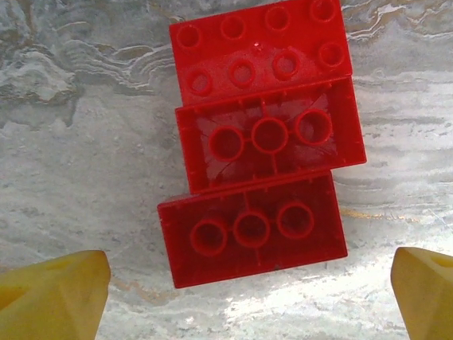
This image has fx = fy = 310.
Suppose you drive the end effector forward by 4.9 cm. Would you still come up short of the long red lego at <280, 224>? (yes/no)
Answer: No.
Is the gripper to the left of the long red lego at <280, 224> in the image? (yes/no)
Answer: Yes.
